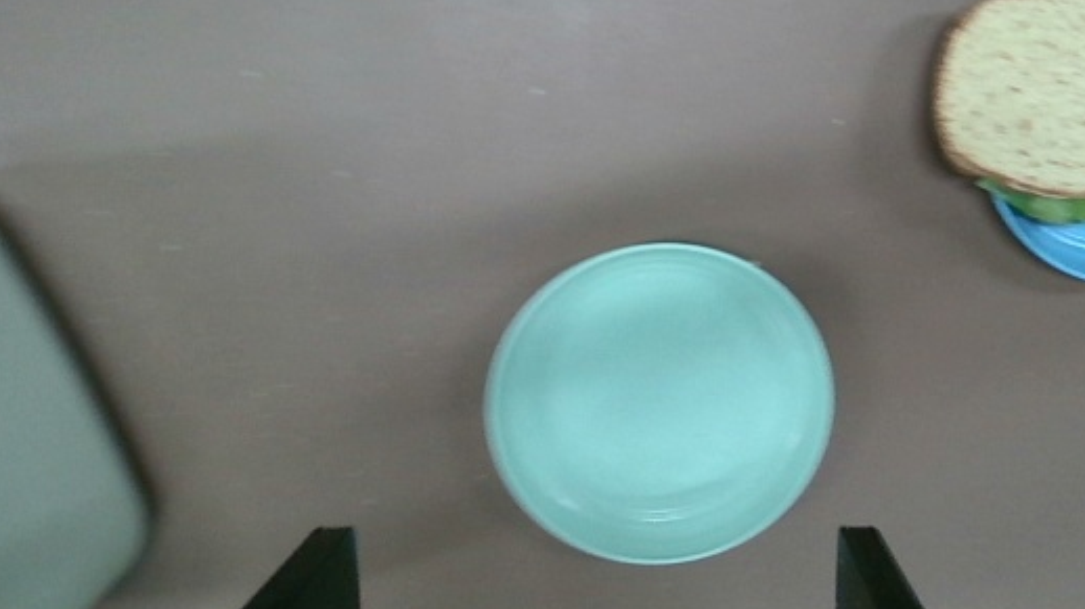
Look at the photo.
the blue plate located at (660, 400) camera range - 493mm
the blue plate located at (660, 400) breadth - 204mm
